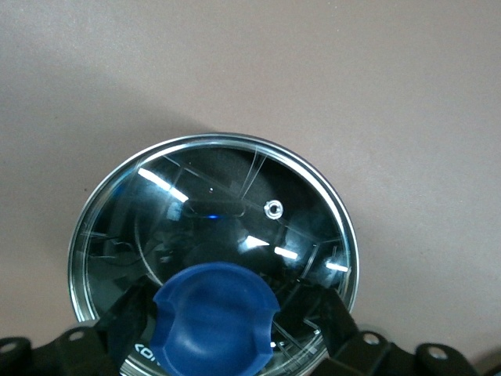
If the hand keeps moving straight where it points, how far until the fingertips are level with the lid seen at (x=202, y=199)? 5.7 cm
Is the lid seen at (x=202, y=199) on the left or right of the gripper as seen in the photo? Left
